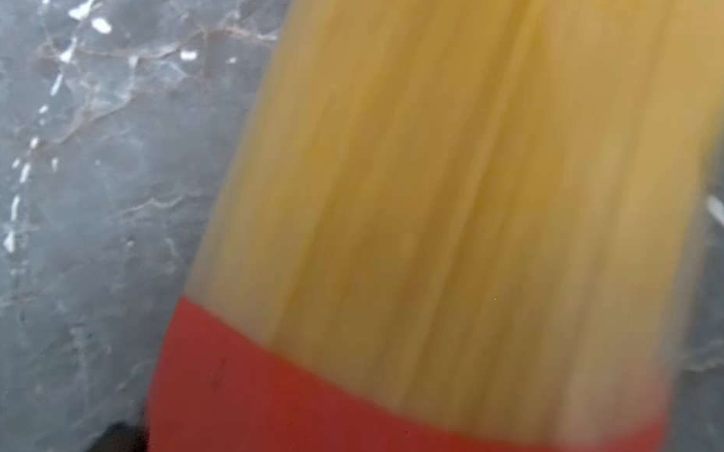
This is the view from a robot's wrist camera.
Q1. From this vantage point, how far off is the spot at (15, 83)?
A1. 105 millimeters

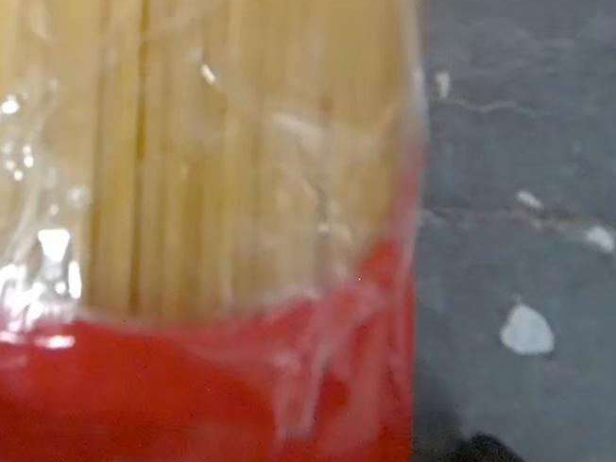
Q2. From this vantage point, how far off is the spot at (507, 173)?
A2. 107 millimeters

